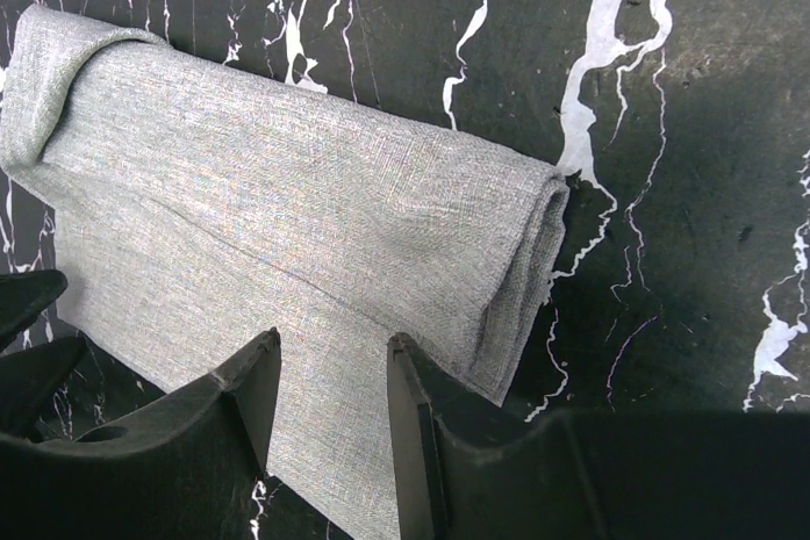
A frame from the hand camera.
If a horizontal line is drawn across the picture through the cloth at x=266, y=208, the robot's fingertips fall below it.
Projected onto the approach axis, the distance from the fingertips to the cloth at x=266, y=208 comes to 2.3 inches.
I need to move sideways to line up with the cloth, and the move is 1.0 inches left.
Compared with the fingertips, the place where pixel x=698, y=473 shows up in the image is lower.
